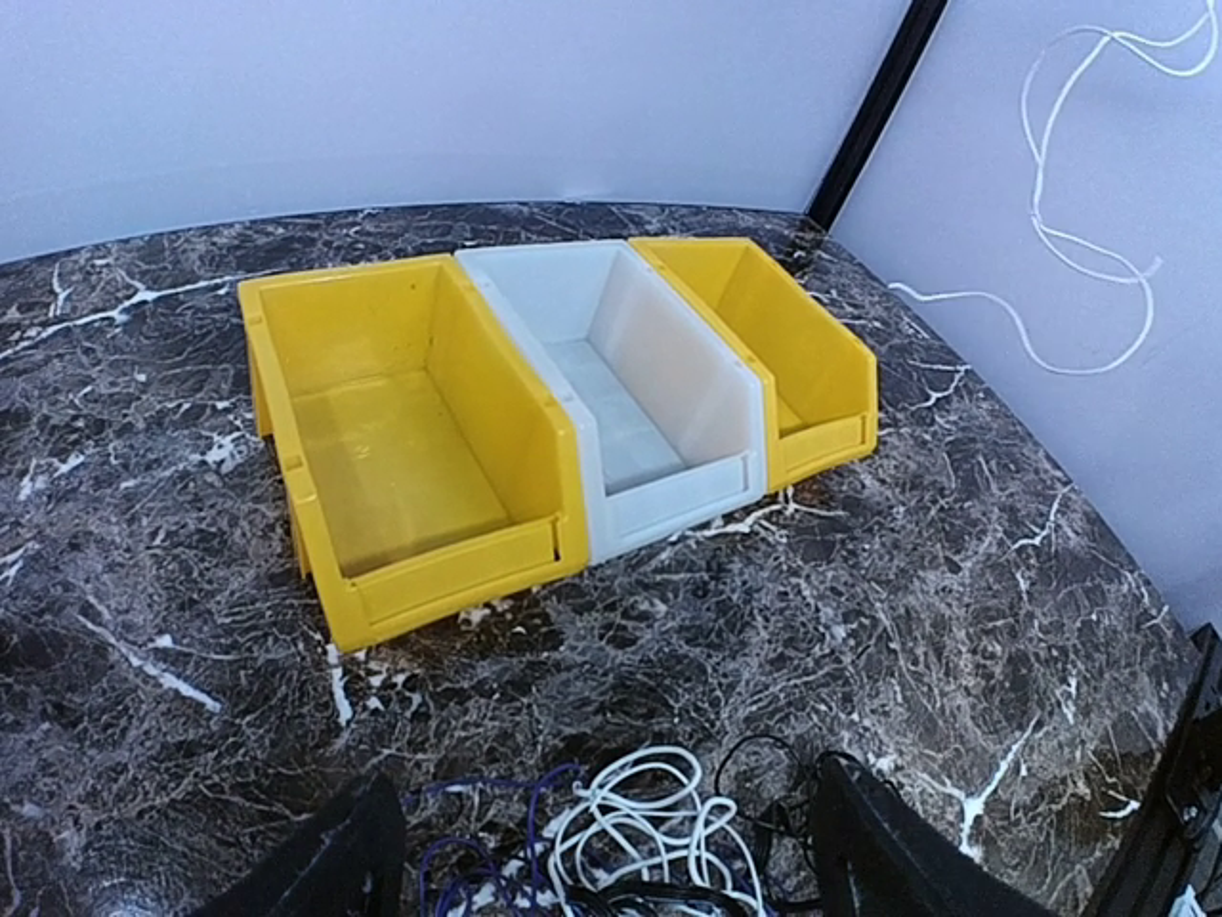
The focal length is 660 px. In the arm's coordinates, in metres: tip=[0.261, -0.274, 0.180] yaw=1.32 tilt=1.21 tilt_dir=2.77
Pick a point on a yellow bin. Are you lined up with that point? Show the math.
Yellow bin: pixel (426, 449)
Going straight down, the gripper lands at: (475, 902)
Gap right in the image ≈ -0.051 m
Gap up in the image ≈ 0.221 m
Image right, in the arm's axes = (cos(yaw), sin(yaw)) = (cos(1.32), sin(1.32)) = (0.248, 0.969)
Image up, in the arm's axes = (-sin(yaw), cos(yaw)) = (-0.969, 0.248)
Move = gap right × image right + gap up × image up = -0.051 × (0.248, 0.969) + 0.221 × (-0.969, 0.248) = (-0.227, 0.005) m
Goal = tip + move = (0.261, -0.274) + (-0.227, 0.005) = (0.034, -0.269) m
Length of the move = √((-0.227)² + 0.005²) = 0.227 m
Lined up (within 0.02 m)? 0.227 ≥ 0.02, so no
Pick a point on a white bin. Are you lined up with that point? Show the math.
White bin: pixel (663, 405)
Going straight down, the gripper lands at: (475, 902)
Gap right in the image ≈ 0.084 m
Gap up in the image ≈ 0.281 m
Image right, in the arm's axes = (cos(yaw), sin(yaw)) = (cos(1.32), sin(1.32)) = (0.248, 0.969)
Image up, in the arm's axes = (-sin(yaw), cos(yaw)) = (-0.969, 0.248)
Move = gap right × image right + gap up × image up = 0.084 × (0.248, 0.969) + 0.281 × (-0.969, 0.248) = (-0.251, 0.151) m
Goal = tip + move = (0.261, -0.274) + (-0.251, 0.151) = (0.010, -0.123) m
Length of the move = √((-0.251)² + 0.151²) = 0.293 m
Lined up (within 0.02 m)? 0.293 ≥ 0.02, so no
